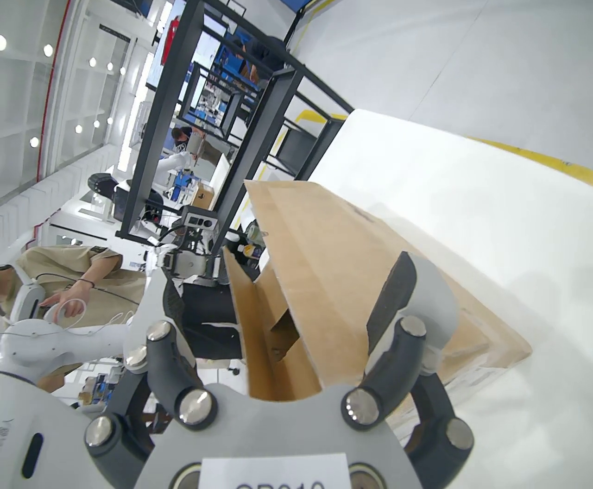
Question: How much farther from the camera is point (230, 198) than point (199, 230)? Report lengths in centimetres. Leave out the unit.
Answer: 46.5

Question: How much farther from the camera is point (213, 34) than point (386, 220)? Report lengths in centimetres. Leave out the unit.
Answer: 33.3

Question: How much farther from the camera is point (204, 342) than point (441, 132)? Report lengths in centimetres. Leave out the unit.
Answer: 58.0

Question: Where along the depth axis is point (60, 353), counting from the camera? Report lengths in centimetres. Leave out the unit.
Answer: 51.4

